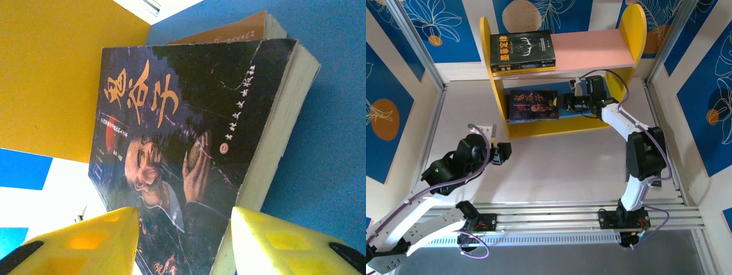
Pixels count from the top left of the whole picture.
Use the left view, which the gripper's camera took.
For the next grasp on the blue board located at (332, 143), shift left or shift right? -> Right.
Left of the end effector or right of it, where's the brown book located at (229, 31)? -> Right.
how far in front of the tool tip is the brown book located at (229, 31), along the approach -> About 82 millimetres.
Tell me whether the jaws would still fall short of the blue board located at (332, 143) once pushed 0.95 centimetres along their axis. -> Yes.
